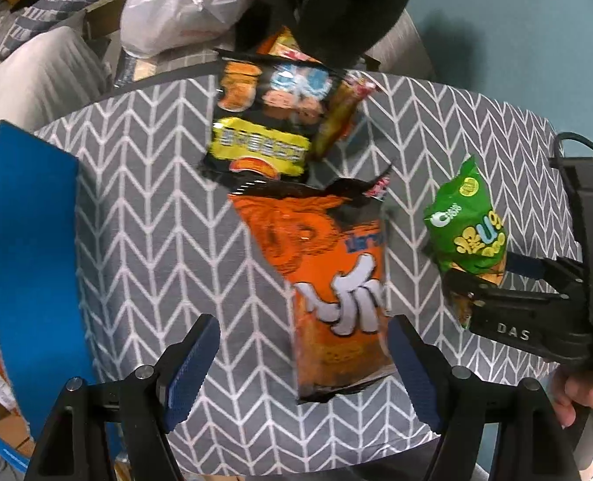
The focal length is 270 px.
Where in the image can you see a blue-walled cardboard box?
(32, 249)

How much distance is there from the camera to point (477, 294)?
14.2 centimetres

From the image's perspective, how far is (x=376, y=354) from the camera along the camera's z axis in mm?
145

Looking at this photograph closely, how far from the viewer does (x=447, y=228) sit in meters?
0.161

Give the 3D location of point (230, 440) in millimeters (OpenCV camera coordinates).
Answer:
(-61, 182, 194)

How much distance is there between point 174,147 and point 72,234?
0.125 m

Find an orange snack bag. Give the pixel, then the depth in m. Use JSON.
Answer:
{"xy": [330, 284], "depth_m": 0.137}

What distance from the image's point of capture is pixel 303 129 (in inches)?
6.24

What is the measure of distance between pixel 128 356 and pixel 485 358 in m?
0.355

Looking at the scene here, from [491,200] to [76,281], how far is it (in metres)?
0.413

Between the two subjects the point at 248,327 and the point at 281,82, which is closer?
the point at 281,82

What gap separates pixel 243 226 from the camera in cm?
20.4

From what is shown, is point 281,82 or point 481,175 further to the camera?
point 481,175

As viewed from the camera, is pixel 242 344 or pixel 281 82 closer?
pixel 281 82

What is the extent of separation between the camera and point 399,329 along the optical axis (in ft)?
0.318

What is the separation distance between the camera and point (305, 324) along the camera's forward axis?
0.157m

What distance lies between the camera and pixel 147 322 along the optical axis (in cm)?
19.3

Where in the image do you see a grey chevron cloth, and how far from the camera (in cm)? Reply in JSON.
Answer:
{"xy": [150, 214], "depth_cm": 19.7}

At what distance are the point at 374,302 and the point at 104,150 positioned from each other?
25.3 cm

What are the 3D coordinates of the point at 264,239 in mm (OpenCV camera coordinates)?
(-18, 0, 151)

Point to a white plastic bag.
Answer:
(185, 4)
